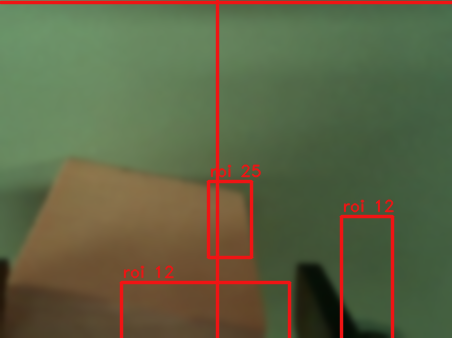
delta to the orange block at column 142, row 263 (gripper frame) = Left: 0.0cm; up: 2.5cm; back: 3.9cm
